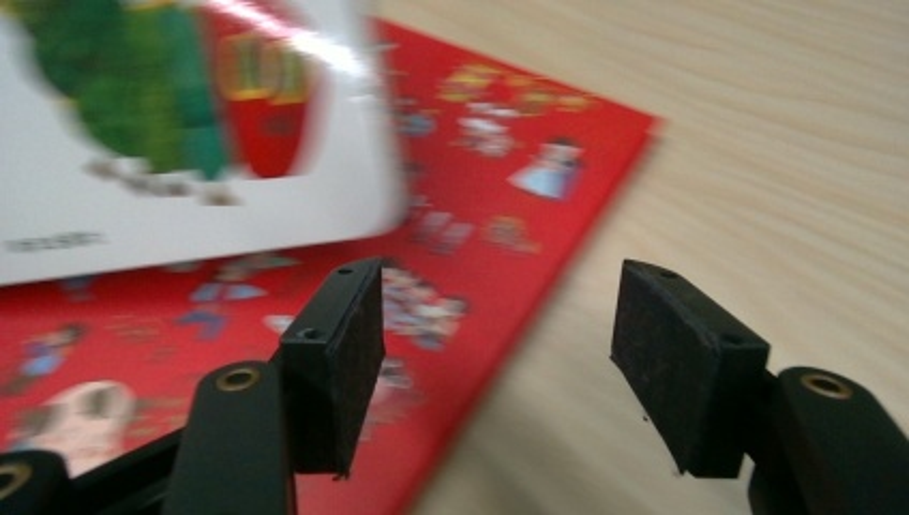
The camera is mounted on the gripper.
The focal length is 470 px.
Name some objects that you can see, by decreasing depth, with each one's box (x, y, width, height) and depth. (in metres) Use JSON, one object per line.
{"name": "red book", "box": [0, 24, 656, 491], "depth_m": 0.166}
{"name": "white board book", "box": [0, 0, 405, 285], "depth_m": 0.126}

